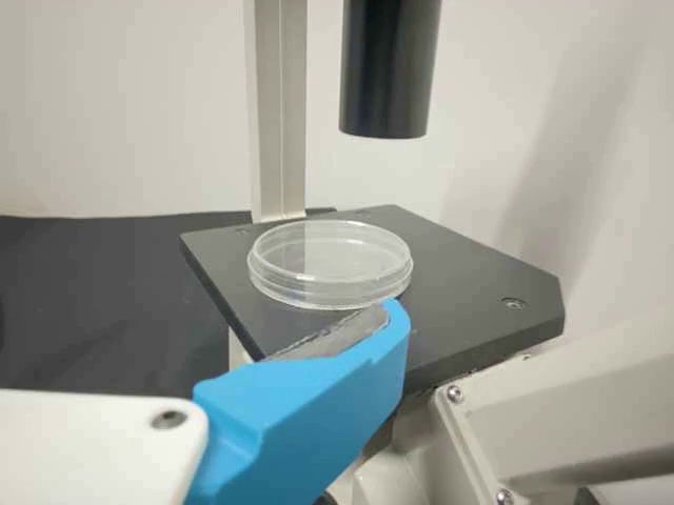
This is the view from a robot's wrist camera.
Query: Say the depth of the petri dish @ <329, 262>. Measure in cm.
Result: around 25.4 cm
Query: Locate the matt black microscope stage and estimate the distance from the camera (cm).
Result: <474, 287>, 24.3 cm
Query: From the spot at <190, 153>, how far is the spot at <501, 269>? Measure in cm.
Result: around 68.3 cm
Query: Tell me the distance between the camera and the spot at <5, 49>. Measure in cm.
Result: around 70.0 cm
